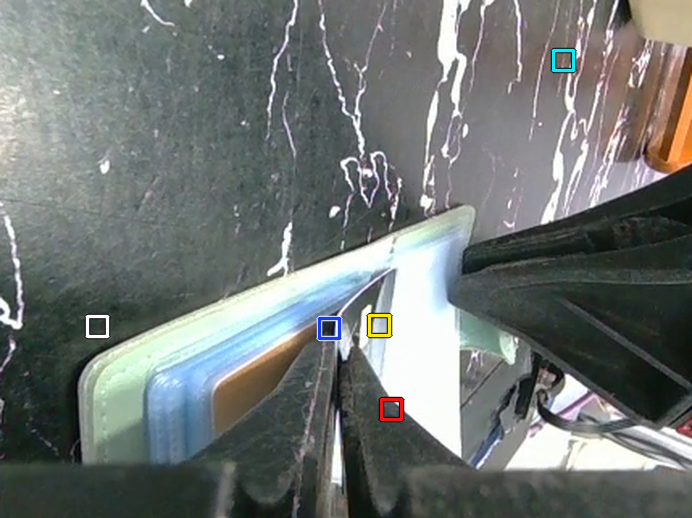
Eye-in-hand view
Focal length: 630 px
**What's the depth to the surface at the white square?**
Its depth is about 10.3 cm.

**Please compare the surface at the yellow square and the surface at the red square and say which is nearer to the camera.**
The surface at the red square is in front.

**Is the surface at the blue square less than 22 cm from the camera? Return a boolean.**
True

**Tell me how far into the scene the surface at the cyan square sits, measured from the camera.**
The surface at the cyan square sits about 27.0 cm away.

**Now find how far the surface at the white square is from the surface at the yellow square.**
Close to 9.8 cm.

